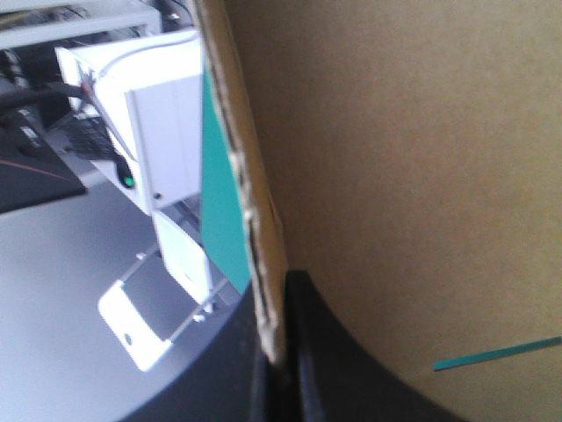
The point at (283, 306) has a depth from the camera of 0.10 m.
The point at (24, 60) has a depth from the camera of 1.91 m.
The point at (19, 249) has a depth from the camera of 1.77 m.
The point at (177, 44) has a depth from the camera of 1.42 m.
The point at (75, 238) has a depth from the camera of 1.85 m.
The point at (68, 107) has a depth from the camera of 1.54 m.
In this image, the depth of the point at (101, 52) is roughly 1.38 m.
